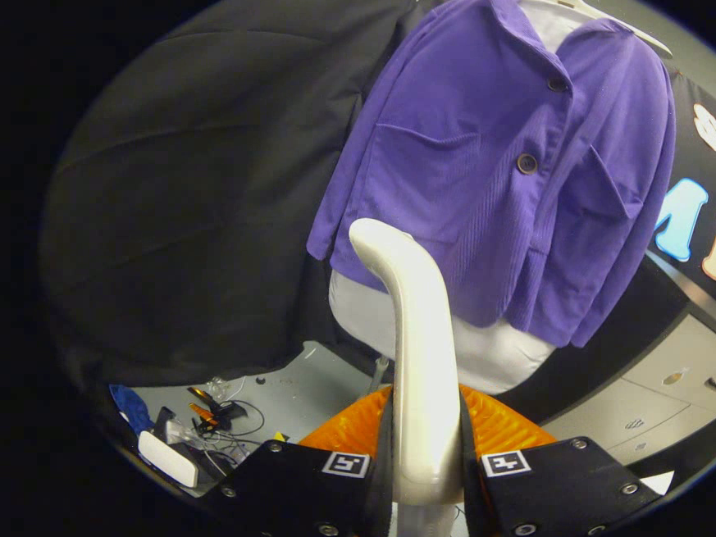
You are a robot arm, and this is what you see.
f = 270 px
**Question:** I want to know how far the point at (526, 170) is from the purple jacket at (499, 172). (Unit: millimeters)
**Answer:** approximately 25 mm

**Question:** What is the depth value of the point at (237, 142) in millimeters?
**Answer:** approximately 609 mm

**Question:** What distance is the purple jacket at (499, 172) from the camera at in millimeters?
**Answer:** approximately 204 mm

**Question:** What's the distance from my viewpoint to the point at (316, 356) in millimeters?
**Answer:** approximately 1220 mm

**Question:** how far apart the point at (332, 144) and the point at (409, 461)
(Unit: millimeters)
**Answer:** approximately 891 mm

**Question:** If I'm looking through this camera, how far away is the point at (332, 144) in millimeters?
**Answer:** approximately 779 mm

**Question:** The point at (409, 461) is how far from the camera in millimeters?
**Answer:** approximately 76 mm

